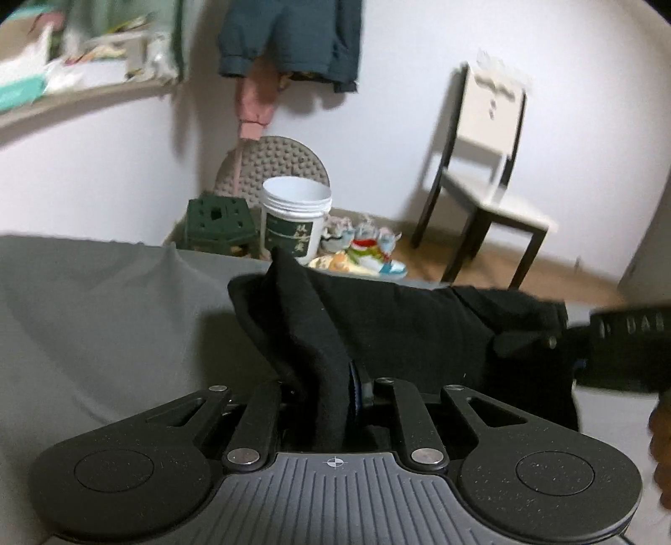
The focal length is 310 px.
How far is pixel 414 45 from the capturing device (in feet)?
3.10

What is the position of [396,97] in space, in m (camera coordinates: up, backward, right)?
(0.790, -1.095, 0.260)

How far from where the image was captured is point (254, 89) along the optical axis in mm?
784

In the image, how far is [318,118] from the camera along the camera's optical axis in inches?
44.97

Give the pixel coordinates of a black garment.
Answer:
(399,331)

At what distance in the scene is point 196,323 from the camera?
200 mm

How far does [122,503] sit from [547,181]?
189.6 cm

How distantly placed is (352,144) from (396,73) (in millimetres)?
367

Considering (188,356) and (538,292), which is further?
(538,292)

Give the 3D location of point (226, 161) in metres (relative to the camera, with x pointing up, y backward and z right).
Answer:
(0.512, -1.126, -0.416)

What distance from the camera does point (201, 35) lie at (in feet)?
2.25

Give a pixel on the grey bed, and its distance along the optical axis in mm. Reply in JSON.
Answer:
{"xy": [105, 319], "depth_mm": 178}

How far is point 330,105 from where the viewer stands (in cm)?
110.8

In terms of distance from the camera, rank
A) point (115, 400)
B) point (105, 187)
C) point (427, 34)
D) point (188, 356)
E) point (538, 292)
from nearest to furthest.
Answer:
point (115, 400), point (188, 356), point (105, 187), point (427, 34), point (538, 292)

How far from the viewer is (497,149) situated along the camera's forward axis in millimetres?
1163

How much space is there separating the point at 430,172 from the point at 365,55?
59.8 centimetres

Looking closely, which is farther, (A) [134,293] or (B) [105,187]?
(B) [105,187]

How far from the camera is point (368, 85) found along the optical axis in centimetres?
105.9

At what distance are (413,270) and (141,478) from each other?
1274mm
